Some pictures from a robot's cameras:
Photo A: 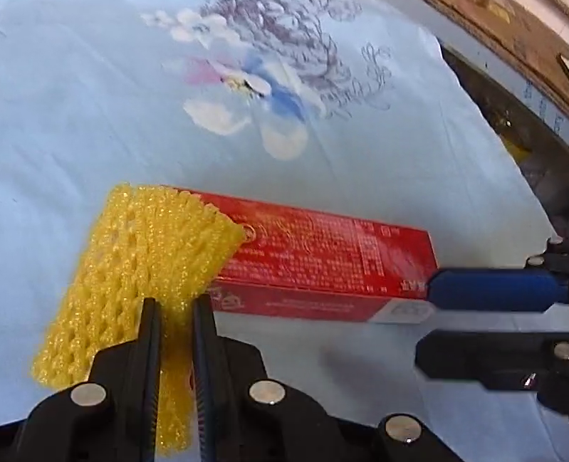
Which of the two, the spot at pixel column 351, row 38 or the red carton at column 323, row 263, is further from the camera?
The spot at pixel column 351, row 38.
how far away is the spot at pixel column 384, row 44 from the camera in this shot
35.7 centimetres.
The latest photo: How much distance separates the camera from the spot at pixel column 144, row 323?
10.4 centimetres.
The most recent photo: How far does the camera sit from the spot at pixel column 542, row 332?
12.1 centimetres.
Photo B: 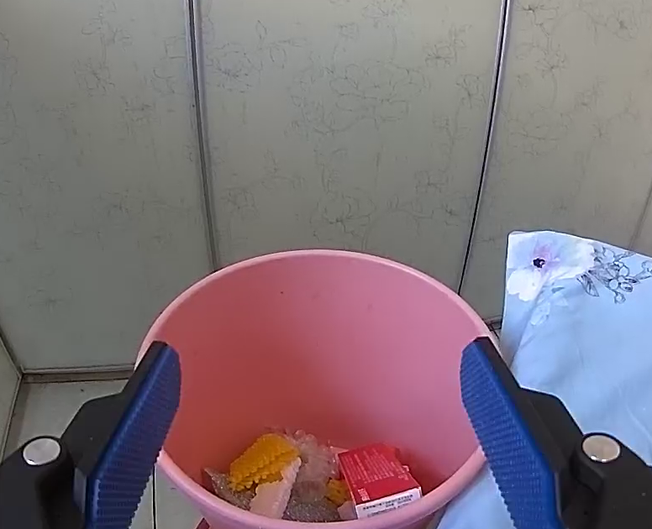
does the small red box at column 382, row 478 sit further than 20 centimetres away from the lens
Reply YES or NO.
YES.
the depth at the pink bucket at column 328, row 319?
41.1 centimetres.
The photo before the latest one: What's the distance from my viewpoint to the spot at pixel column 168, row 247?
12.4 centimetres.
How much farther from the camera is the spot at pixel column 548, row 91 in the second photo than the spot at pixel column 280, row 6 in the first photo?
33.9 centimetres.
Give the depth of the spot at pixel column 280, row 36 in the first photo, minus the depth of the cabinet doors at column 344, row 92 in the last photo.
-29.8 centimetres.
